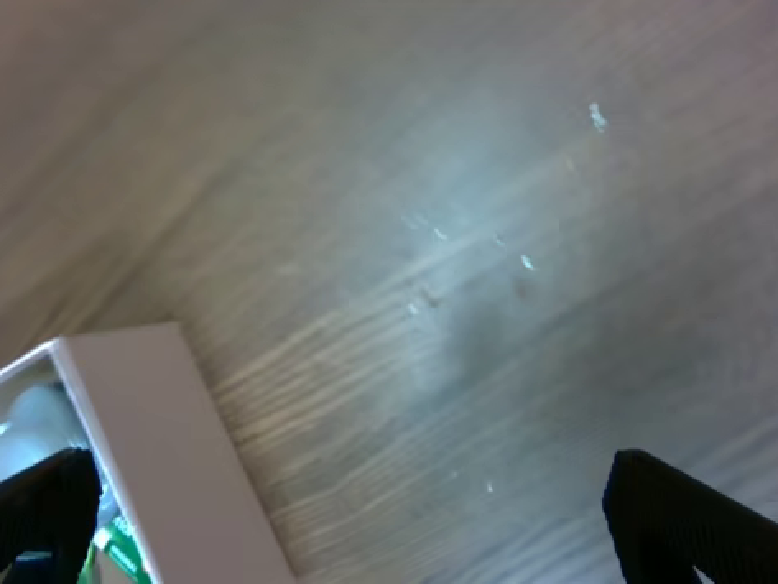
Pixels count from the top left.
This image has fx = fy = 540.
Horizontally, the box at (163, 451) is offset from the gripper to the left.
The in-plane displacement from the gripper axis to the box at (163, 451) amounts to 0.101 m to the left and 0.134 m down.
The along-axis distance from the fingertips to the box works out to 0.157 m.
